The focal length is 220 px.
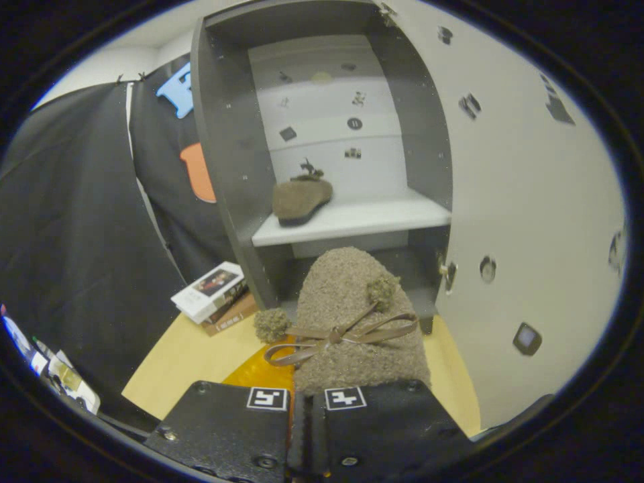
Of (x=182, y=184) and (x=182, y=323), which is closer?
(x=182, y=323)

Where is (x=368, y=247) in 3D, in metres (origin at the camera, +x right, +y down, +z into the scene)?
(0.146, 0.020, 0.664)

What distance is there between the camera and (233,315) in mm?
609

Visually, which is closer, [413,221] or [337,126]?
[413,221]

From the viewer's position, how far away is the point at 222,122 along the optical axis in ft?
0.939

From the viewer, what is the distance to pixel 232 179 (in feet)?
1.072

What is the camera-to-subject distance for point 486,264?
21.5 cm

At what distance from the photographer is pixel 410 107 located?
1.166ft

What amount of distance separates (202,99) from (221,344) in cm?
69.7

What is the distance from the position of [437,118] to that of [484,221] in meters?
0.214

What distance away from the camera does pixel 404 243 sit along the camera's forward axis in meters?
0.650

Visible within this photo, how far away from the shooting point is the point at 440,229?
0.378 metres

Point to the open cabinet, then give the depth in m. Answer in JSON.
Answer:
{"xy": [229, 147], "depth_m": 0.318}

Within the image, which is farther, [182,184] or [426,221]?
[182,184]

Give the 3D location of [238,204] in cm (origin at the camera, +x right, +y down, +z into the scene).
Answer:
(-14.0, -7.2, 34.2)

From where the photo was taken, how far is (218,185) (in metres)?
0.291

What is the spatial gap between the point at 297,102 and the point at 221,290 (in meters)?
0.661

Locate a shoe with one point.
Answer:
[357, 322]

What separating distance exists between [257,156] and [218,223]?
50.4 cm
